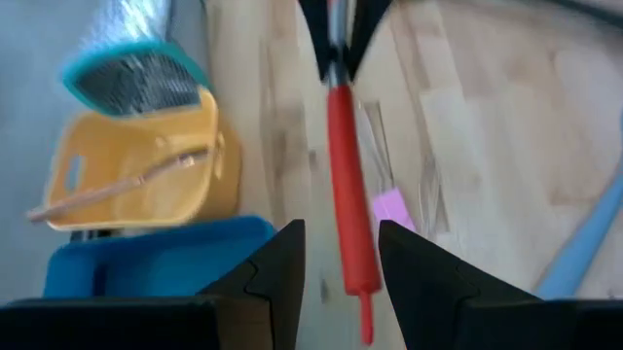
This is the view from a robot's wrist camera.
Query: What's farther from the viewpoint: the spot at (426, 303) or the spot at (150, 274)?
Result: Between the spot at (426, 303) and the spot at (150, 274), the one lying at greater depth is the spot at (150, 274).
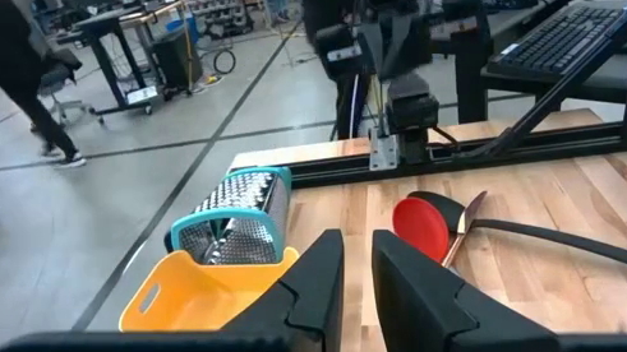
Query: What's farther from the viewpoint: the spot at (396, 263) or the spot at (596, 274)?
Result: Between the spot at (396, 263) and the spot at (596, 274), the one lying at greater depth is the spot at (596, 274).
